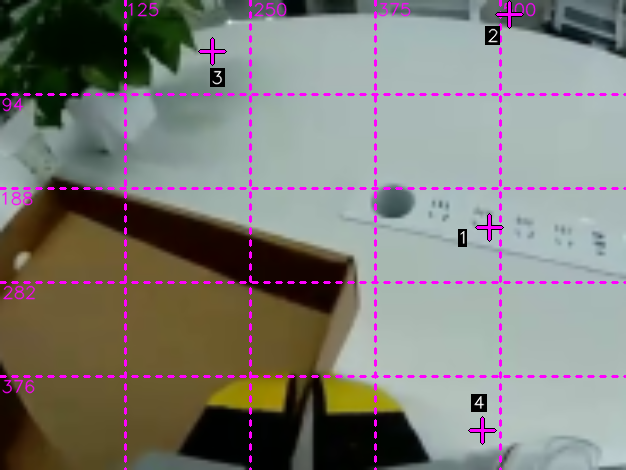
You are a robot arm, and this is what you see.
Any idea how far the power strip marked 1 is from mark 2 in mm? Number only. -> 2654
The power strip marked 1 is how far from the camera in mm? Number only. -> 282
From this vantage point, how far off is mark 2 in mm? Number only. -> 1879
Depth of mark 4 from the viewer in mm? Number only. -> 184
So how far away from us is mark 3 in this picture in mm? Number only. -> 718
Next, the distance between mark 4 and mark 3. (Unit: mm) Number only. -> 863
